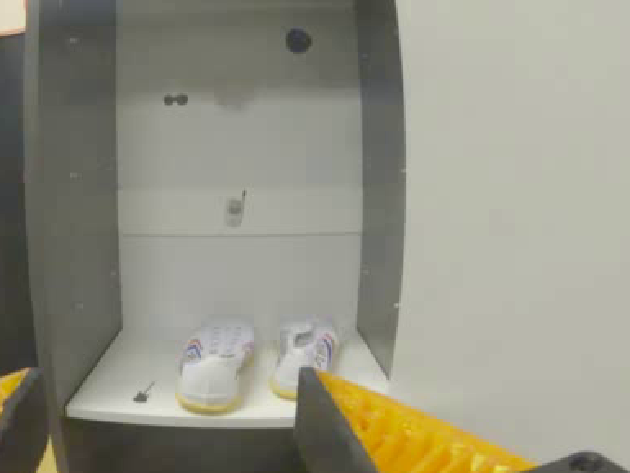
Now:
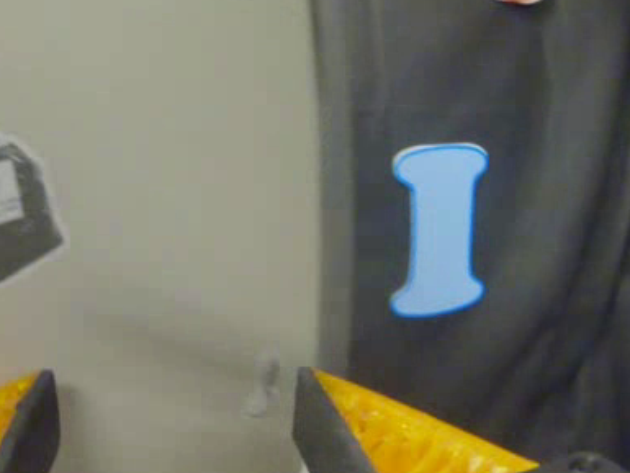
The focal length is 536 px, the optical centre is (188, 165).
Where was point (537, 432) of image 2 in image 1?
hidden
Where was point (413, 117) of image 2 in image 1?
hidden
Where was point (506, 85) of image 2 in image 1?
hidden
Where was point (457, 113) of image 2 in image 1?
hidden
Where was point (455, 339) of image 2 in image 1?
hidden
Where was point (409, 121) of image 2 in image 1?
hidden
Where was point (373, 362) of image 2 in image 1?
hidden
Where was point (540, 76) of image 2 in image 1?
hidden
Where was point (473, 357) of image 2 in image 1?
hidden
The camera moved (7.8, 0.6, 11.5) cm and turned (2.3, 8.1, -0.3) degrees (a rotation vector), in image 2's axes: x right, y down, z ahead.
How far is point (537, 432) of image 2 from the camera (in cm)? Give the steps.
Same point in image 1: hidden, so can't triangulate
Depth by eye: about 66.6 cm
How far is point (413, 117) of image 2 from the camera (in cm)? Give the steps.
Same point in image 1: hidden, so can't triangulate
Depth by eye: about 68.1 cm
